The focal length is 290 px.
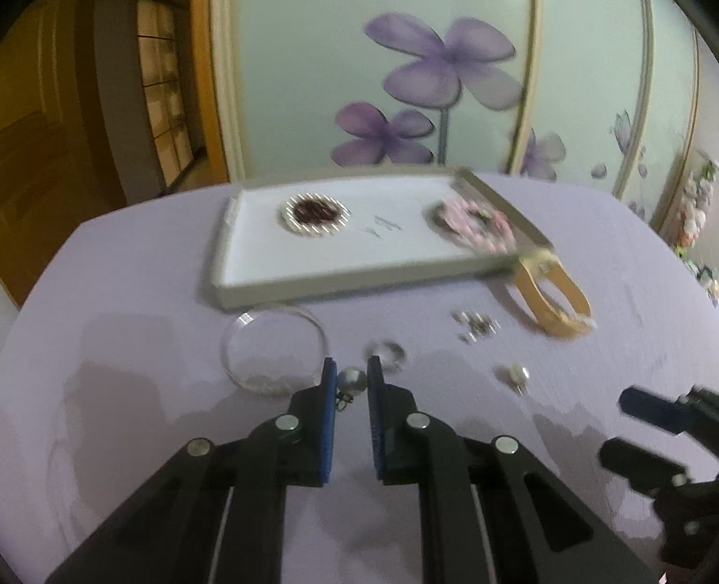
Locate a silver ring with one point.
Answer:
(386,354)

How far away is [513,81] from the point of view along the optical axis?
0.575 m

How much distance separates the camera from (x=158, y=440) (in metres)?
0.126

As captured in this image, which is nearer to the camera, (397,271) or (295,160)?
(397,271)

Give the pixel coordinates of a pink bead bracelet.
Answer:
(476,224)

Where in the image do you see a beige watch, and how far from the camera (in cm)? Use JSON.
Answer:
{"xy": [553, 295], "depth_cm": 22.6}

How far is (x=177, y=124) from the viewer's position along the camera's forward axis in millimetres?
2188

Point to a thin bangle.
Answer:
(274, 348)

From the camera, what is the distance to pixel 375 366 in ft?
0.376

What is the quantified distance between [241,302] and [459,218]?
21.8 centimetres

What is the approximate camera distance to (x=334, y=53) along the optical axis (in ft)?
1.623

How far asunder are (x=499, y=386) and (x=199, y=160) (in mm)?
3671

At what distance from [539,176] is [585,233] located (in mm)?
723

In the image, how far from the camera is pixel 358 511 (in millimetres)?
113

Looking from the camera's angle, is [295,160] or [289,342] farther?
[295,160]

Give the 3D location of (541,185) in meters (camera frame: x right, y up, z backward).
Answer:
(0.333, 0.195, -0.428)

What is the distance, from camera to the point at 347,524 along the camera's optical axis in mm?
107

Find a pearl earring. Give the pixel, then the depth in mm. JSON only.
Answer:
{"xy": [352, 380], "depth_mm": 123}

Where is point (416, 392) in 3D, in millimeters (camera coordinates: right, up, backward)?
(34, -59, -162)

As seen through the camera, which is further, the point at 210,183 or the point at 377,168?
the point at 210,183

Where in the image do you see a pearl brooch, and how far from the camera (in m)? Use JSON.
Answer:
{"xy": [313, 213], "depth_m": 0.289}

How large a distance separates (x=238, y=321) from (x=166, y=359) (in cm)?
6.2

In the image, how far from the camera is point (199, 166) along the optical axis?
266.8cm
